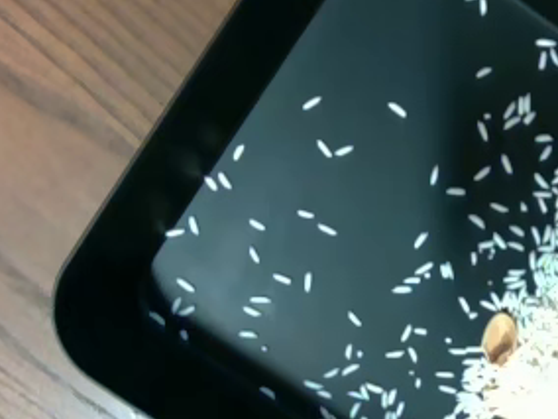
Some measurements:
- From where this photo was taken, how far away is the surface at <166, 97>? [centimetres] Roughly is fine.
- Approx. 24 centimetres
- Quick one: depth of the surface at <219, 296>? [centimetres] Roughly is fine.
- Approx. 24 centimetres
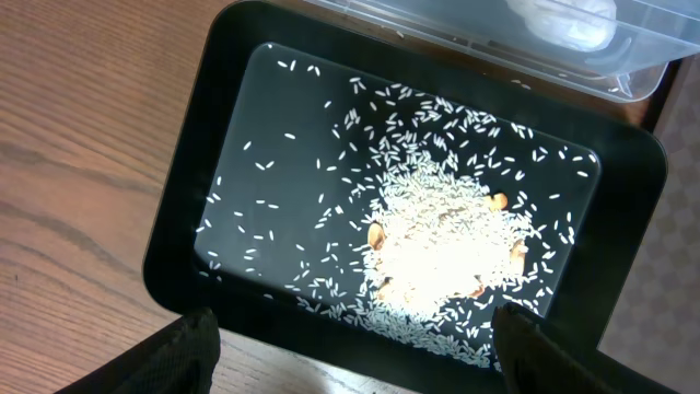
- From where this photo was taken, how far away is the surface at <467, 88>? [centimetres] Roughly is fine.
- Approx. 22 centimetres
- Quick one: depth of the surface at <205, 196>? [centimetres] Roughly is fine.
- Approx. 24 centimetres
